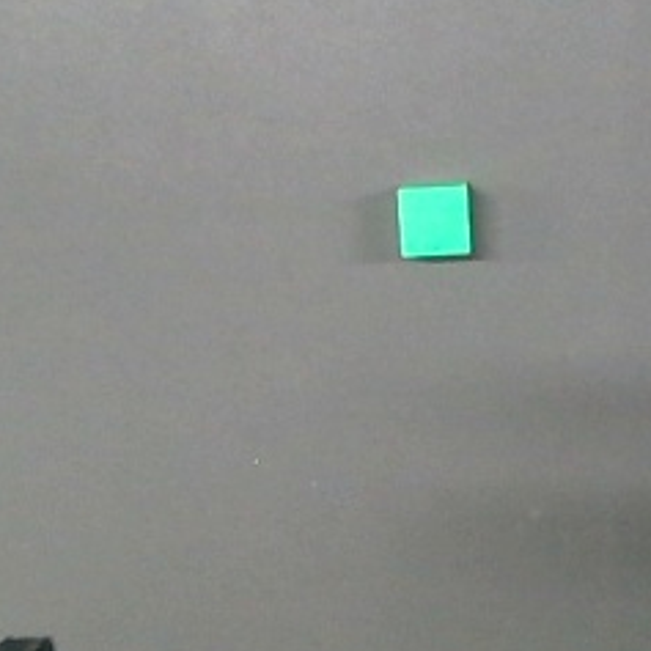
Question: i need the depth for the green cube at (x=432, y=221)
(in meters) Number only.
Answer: 0.552

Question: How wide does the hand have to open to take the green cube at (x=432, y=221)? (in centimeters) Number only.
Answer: 4.0

